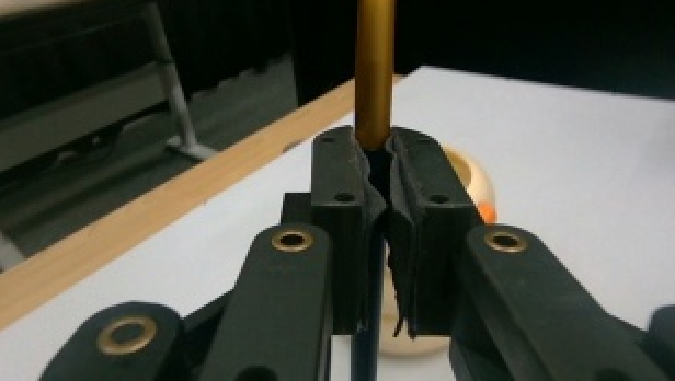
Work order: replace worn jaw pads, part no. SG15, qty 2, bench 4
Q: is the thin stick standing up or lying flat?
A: It's upright.
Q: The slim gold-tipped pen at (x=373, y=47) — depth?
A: roughly 0.09 meters
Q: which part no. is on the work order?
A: SG15
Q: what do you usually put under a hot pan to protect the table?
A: A trivet
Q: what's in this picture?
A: A black gripper holds a slim gold and dark rod over a white-topped table, with a cream rounded object behind it.
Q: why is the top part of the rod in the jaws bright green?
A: It's not green, it's gold
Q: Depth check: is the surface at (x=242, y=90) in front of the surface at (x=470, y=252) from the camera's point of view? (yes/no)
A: no
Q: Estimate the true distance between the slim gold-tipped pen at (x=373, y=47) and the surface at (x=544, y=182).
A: roughly 0.37 meters
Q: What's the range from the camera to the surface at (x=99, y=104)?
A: roughly 1.68 meters
